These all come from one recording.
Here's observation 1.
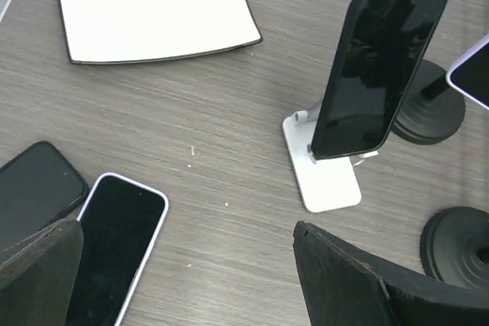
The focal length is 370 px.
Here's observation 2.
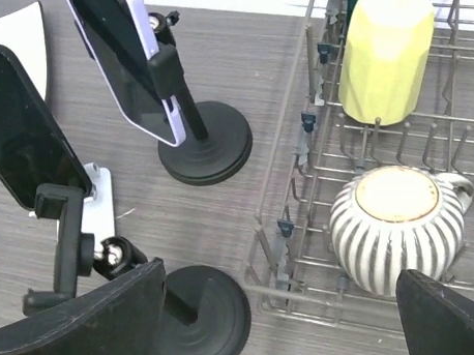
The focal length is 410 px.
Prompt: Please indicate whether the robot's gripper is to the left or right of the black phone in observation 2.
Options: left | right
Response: right

